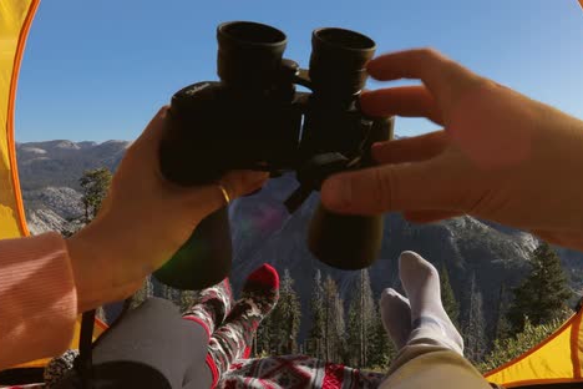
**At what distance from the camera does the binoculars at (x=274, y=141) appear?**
Approx. 18.5 inches.

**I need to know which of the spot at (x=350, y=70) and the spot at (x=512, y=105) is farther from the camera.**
The spot at (x=350, y=70).

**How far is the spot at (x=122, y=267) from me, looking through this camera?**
Approx. 17.6 inches.

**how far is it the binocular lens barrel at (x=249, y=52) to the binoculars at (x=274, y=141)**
Approx. 3.0 inches.

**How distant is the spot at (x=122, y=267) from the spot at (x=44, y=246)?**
Approx. 2.3 inches.

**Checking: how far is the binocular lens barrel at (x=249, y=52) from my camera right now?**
Approx. 16.8 inches.

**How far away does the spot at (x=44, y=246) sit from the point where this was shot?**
Approx. 16.4 inches.

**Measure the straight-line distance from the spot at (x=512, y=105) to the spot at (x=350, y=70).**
Approx. 5.2 inches.

